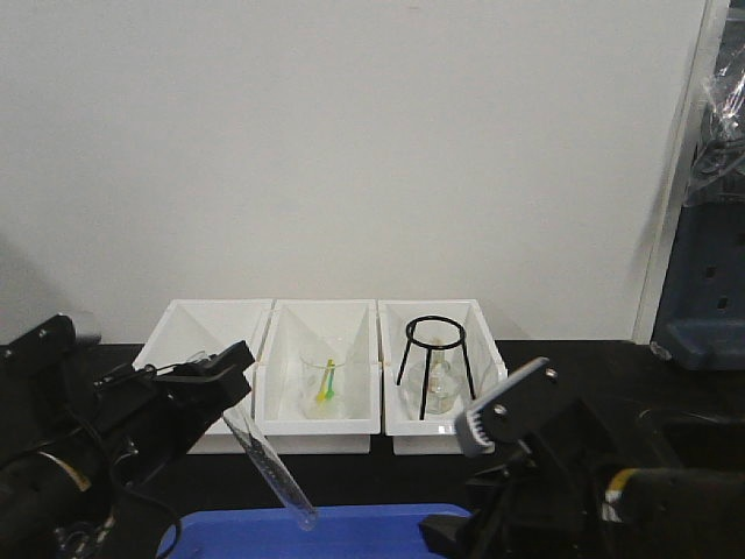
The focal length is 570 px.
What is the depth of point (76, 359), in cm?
35.4
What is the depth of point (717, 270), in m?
0.916
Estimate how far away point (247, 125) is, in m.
0.834
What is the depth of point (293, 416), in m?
0.814
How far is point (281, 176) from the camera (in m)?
0.866
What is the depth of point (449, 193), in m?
0.879
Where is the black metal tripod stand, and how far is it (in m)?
(410, 328), 0.887 m
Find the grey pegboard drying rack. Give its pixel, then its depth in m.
(699, 319), 0.941 m
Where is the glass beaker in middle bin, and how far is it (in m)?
(316, 360), 0.902 m
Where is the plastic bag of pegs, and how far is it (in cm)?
(715, 165), 77.6 cm
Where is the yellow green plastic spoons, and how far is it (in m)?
(326, 391), 0.822 m
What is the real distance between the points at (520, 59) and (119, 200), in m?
0.633
